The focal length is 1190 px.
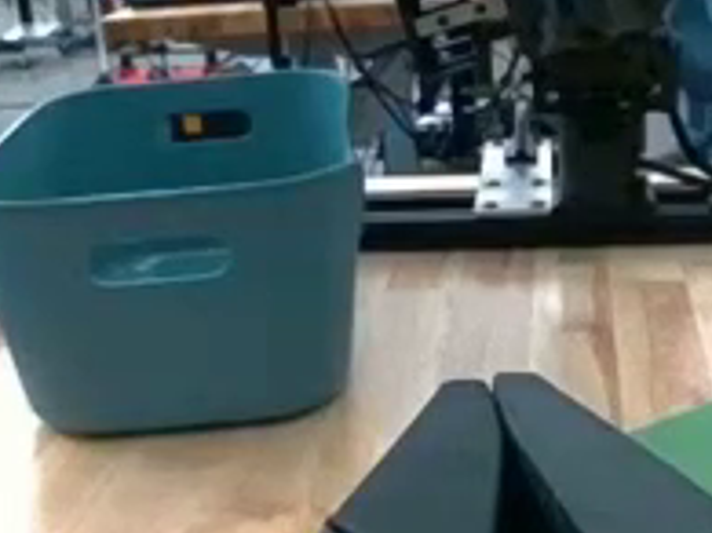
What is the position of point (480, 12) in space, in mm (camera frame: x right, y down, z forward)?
(65, -132, 612)

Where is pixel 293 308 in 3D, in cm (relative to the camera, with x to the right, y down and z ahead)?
(-2.7, 1.8, 53.4)

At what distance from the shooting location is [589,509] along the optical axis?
0.252 ft

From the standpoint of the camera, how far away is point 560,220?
29.97 inches

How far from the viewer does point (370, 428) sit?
1.794 ft

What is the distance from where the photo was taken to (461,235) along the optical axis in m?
0.774

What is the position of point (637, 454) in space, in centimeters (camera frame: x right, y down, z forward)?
(2.0, 1.4, 8.6)

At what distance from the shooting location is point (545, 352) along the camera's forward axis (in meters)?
0.610

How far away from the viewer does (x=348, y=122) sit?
0.714m

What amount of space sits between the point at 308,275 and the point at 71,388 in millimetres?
120

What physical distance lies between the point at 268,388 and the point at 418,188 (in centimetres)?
33.3

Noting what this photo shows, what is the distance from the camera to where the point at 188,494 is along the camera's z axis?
504 mm

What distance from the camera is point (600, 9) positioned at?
0.559m

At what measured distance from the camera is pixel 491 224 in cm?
76.8
